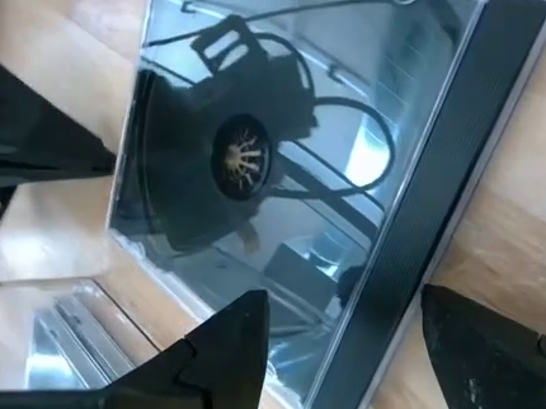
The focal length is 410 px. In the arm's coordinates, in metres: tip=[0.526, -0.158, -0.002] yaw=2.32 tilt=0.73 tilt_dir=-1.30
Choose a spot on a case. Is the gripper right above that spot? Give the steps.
Case: pixel (324, 100)
Where the gripper would land: (349, 295)
Error right in the image ≈ -0.007 m
Error up in the image ≈ 0.054 m
Image right, in the arm's axes = (cos(yaw), sin(yaw)) = (cos(2.32), sin(2.32)) = (-0.681, 0.732)
Image up, in the arm's axes = (-sin(yaw), cos(yaw)) = (-0.732, -0.681)
Move = error right * image right + error up * image up = -0.007 * (-0.681, 0.732) + 0.054 * (-0.732, -0.681) = (-0.035, -0.042) m
New position = tip + move = (0.526, -0.158) + (-0.035, -0.042) = (0.491, -0.200) m
Length of the move = sqrt((-0.035)^2 + (-0.042)^2) = 0.055 m
Lined up (within 0.02 m)? 0.055 >= 0.02, so no
